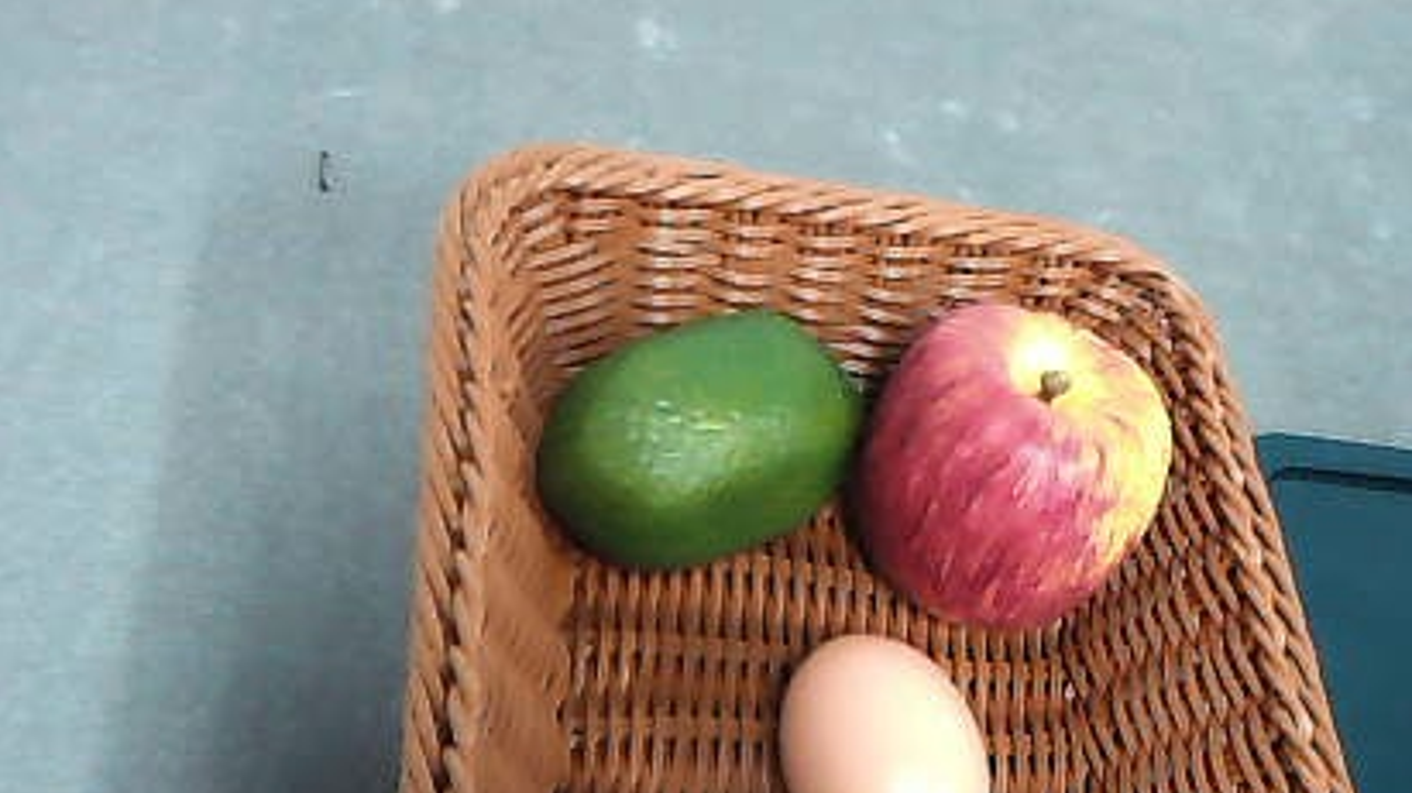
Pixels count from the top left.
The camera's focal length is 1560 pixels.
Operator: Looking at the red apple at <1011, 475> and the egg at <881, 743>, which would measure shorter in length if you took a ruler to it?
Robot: egg
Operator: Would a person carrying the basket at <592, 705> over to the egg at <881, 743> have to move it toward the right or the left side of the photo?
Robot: right
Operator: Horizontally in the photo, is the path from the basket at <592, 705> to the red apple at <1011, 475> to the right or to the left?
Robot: right
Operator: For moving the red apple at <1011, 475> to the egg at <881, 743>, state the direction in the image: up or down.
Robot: down
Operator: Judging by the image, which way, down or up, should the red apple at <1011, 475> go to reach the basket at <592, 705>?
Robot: down
